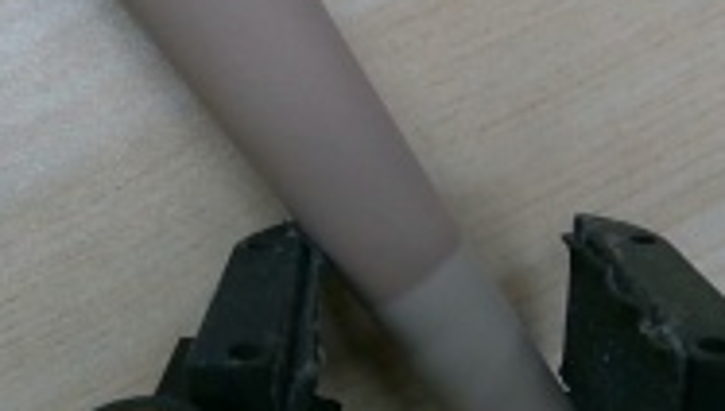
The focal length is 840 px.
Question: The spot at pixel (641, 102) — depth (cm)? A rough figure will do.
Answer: Approx. 12 centimetres

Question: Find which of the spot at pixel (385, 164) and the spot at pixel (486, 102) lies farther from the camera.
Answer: The spot at pixel (486, 102)

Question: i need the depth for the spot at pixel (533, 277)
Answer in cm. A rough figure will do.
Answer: Approx. 12 centimetres

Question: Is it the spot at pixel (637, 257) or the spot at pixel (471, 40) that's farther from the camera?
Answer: The spot at pixel (471, 40)

